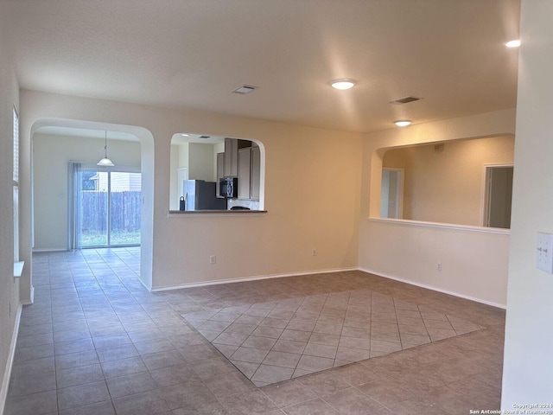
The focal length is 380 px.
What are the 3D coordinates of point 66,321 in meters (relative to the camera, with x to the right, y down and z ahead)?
(-2.09, 1.13, 3.79)

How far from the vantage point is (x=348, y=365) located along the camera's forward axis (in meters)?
2.95

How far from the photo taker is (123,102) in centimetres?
460

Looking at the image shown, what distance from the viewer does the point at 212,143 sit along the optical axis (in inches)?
354

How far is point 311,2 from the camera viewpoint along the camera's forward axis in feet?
6.85

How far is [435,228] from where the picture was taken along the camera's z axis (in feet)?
17.9

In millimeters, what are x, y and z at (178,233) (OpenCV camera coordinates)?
(-1308, 351, 5078)

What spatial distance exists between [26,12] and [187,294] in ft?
11.2

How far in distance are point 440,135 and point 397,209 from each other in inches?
112

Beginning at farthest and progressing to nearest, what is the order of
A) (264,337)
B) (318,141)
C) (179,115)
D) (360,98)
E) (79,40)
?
(318,141)
(179,115)
(360,98)
(264,337)
(79,40)

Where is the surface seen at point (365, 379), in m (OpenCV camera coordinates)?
(0.63, 1.23, 2.72)

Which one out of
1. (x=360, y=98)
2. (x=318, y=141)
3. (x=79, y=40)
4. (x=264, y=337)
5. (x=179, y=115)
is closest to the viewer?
(x=79, y=40)

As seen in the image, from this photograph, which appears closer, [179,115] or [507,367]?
[507,367]

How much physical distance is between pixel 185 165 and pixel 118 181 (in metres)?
1.57

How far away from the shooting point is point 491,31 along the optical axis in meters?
2.41

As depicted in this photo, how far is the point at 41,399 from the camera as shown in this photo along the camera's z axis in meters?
2.39

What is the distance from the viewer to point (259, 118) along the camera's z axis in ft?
17.9

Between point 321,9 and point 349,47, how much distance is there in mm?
632

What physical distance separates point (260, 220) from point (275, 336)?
2.44 m

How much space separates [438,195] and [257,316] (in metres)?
4.74

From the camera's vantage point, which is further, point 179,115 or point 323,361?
point 179,115

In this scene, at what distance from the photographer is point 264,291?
5.02m

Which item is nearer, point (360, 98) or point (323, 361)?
point (323, 361)
